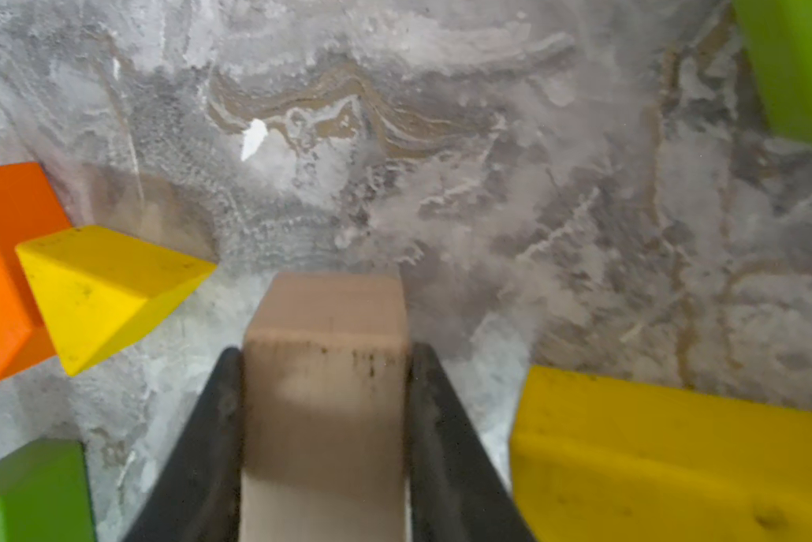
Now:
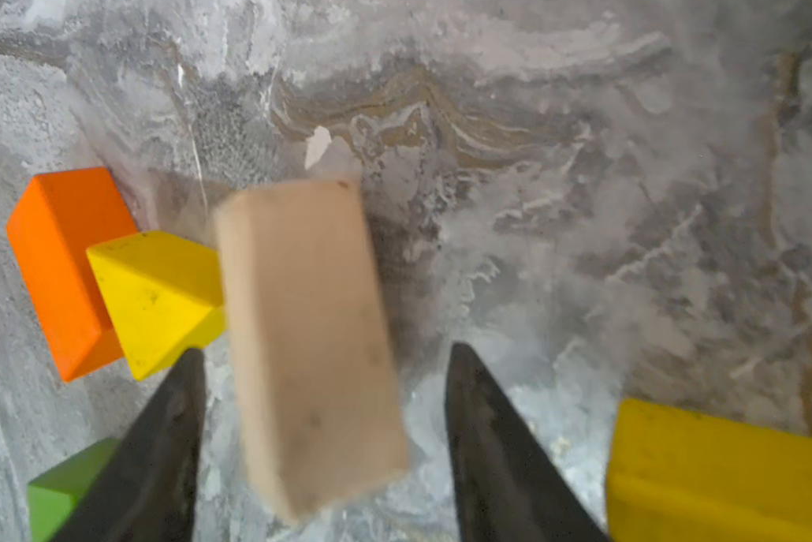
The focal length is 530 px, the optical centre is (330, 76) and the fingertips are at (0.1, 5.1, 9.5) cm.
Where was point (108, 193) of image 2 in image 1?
[39, 189]
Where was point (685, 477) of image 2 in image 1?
[576, 430]
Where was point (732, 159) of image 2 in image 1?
[624, 147]
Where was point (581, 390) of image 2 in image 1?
[495, 361]
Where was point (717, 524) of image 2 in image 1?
[600, 468]
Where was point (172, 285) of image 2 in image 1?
[106, 278]
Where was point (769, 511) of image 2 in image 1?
[643, 454]
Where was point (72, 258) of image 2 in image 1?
[0, 256]
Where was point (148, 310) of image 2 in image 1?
[81, 305]
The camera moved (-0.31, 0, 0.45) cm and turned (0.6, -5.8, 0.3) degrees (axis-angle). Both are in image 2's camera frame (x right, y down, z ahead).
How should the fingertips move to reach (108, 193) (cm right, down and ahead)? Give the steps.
Match in image 1: (39, 189)
Lens distortion: small
With the camera's turn undone = (39, 189) rotated by (-0.6, 5.8, -0.3) degrees = (105, 191)
Shift in x = 105 - 108 = -3 px, too small to triangulate
Depth: about 19.8 cm
Right of the camera: about -8.3 cm
Down from the camera: about 4.1 cm
Offset = (right, down, depth) - fingertips = (-8.3, 4.1, 19.8) - (0.1, 5.1, 9.5) = (-8.4, -1.0, 10.3) cm
Would the fingertips close on that exact spot? no
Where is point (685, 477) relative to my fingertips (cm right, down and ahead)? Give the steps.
Match in image 1: (576, 430)
Lens distortion: small
With the camera's turn undone = (576, 430) rotated by (-0.6, 5.8, -0.3) degrees = (649, 456)
Shift in x = 649 - 685 = -36 px
Pixels from centre = 649 - 330 = 319 px
Depth = (focal length * move right - pixels from centre * move ahead) / shift = (530 * (-0.31) - 319 * 0.45) / (-36) = (-164.3 - 143.55) / (-36) = -307.85 / (-36) = 8.6 cm
Right of the camera: about 5.8 cm
Down from the camera: about 6.1 cm
Offset = (right, down, depth) - fingertips = (5.8, 6.1, 8.6) - (0.1, 5.1, 9.5) = (5.7, 1.0, -0.9) cm
Would the fingertips close on that exact spot? no
